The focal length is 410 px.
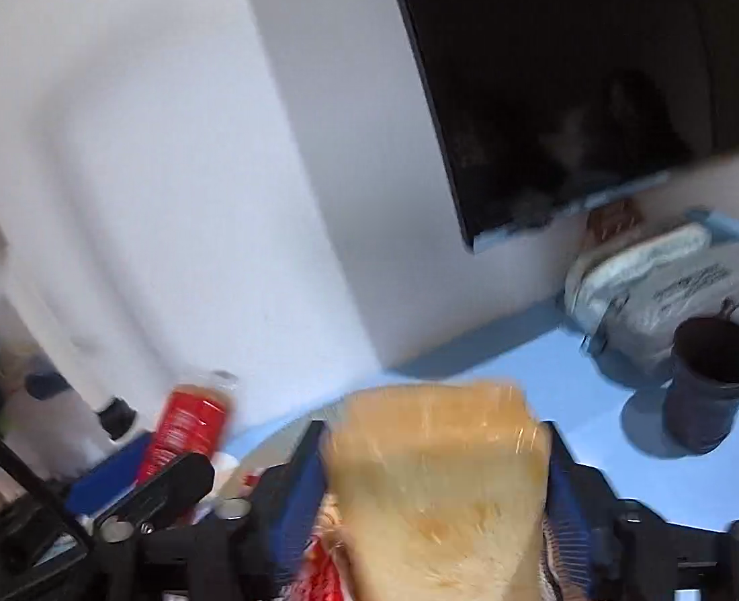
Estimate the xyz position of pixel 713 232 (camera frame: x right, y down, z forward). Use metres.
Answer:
(0.368, -0.082, 0.330)

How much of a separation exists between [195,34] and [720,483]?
21.27 inches

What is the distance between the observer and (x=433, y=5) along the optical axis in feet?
0.712

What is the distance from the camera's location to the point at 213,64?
28.2 cm

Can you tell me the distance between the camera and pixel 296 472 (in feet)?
0.297

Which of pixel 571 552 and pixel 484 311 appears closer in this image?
pixel 571 552

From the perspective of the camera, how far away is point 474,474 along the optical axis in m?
0.086

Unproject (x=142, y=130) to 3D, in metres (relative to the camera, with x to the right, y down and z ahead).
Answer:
(-0.196, -0.143, 0.291)

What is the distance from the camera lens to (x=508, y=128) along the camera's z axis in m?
0.261

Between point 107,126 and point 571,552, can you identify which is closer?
point 571,552

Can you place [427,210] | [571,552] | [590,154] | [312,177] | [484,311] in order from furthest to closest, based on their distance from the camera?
[484,311] > [427,210] > [312,177] > [590,154] > [571,552]

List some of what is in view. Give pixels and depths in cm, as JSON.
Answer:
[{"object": "dark wall-mounted TV", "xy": [619, 29], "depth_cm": 23.2}, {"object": "wrapped bread slices", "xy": [441, 499], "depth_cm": 8.8}, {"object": "blue desk", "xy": [518, 358], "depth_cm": 39.6}, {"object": "dark cup", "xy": [713, 385], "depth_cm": 18.9}, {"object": "grey pouch", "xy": [672, 284], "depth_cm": 28.9}]

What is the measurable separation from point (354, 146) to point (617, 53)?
0.773ft

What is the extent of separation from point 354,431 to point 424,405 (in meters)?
0.019

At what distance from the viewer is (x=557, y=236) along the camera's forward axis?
42.2cm

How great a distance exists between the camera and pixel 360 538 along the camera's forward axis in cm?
9.3

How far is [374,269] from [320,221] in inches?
2.86

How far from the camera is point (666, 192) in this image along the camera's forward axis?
15.65 inches
